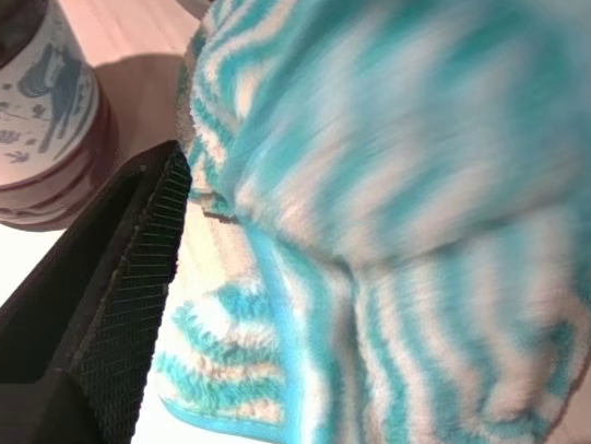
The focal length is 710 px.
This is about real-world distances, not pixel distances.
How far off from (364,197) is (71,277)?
0.095 m

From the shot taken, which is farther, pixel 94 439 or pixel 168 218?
pixel 168 218

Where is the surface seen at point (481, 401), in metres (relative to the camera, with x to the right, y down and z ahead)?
(0.054, 0.052, 0.202)

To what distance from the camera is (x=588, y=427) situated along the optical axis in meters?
0.249

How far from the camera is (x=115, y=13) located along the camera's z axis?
1.078 ft

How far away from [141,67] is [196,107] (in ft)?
0.287

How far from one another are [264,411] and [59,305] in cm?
16.5

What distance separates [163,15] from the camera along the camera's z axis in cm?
32.7

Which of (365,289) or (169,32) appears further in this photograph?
(169,32)

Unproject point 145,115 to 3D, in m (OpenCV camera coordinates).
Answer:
(-0.062, -0.045, 0.305)

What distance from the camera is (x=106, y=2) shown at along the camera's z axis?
331 millimetres

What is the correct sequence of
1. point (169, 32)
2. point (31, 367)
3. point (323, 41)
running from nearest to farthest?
point (31, 367) → point (323, 41) → point (169, 32)

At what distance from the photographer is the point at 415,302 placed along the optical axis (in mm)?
191

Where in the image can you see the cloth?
(441, 128)

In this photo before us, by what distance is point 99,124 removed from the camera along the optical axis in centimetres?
26.7

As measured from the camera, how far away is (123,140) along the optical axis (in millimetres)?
300

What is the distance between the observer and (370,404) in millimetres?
223

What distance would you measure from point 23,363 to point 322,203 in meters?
0.107
